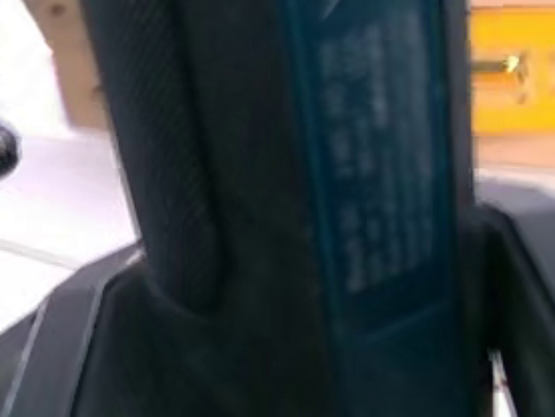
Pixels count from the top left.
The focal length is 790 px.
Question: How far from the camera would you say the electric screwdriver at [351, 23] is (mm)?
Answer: 60 mm.

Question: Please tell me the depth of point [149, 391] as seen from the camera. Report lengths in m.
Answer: 0.082 m or so.

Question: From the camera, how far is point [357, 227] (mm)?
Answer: Maybe 66 mm.

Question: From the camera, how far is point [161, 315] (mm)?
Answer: Looks like 78 mm.

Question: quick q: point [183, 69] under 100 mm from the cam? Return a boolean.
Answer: True

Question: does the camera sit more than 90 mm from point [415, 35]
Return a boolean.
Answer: False

